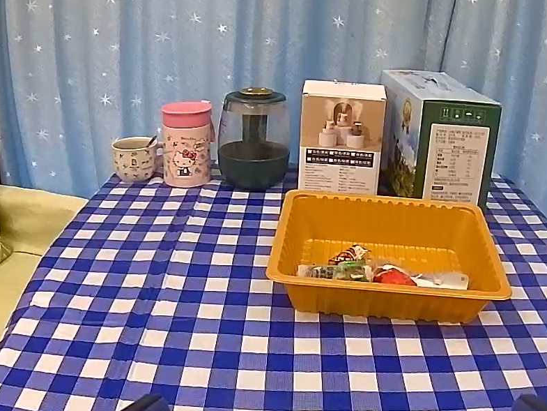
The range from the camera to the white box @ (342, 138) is eighty-two centimetres.
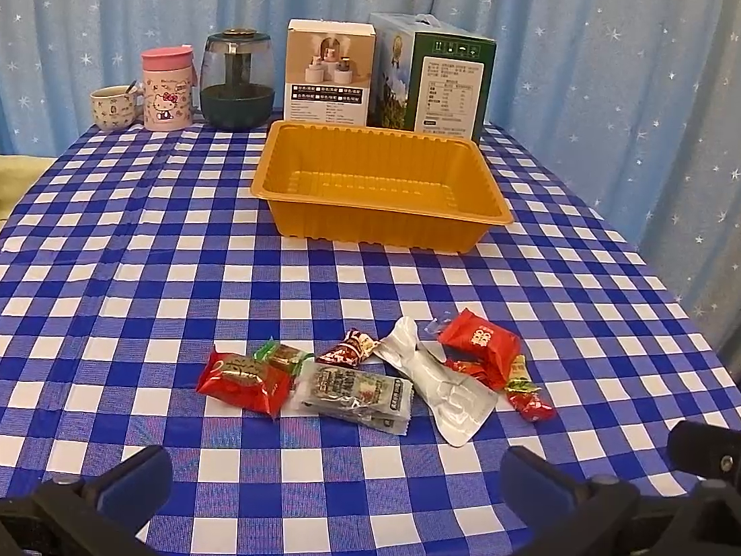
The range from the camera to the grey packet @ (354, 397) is thirty-six centimetres.
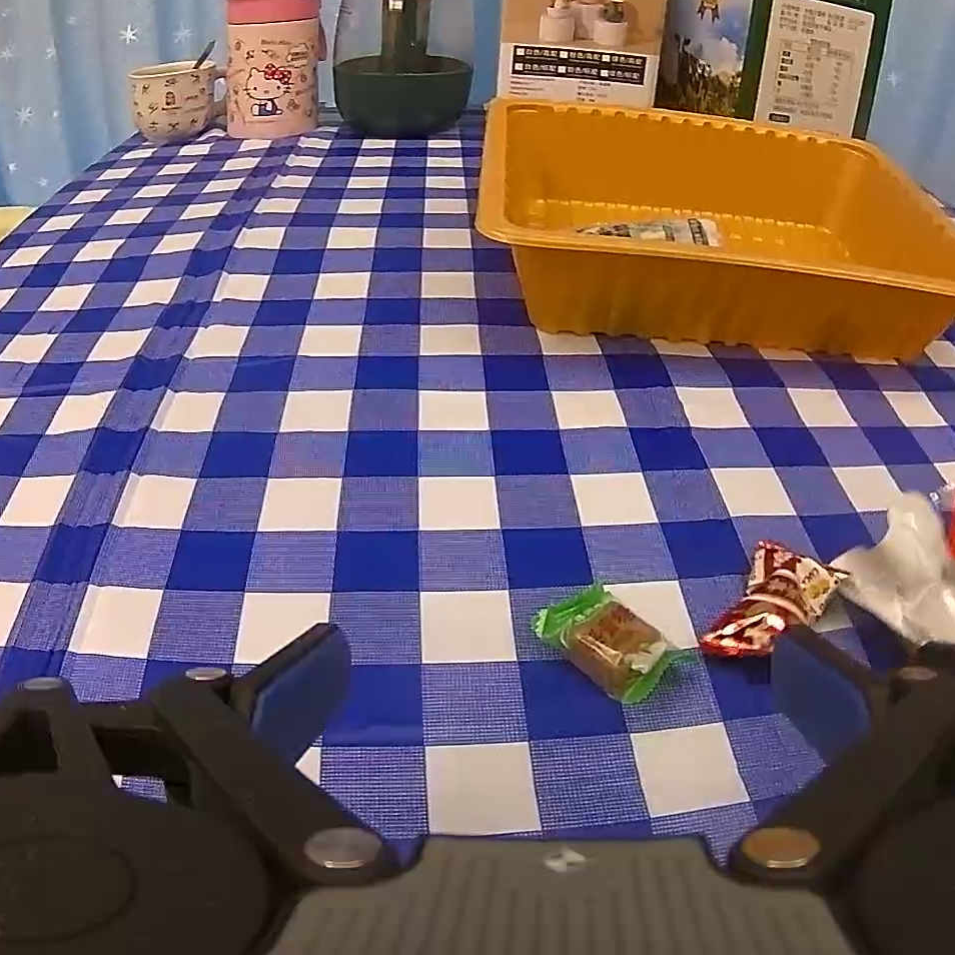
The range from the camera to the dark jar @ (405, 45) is fifty-eight centimetres.
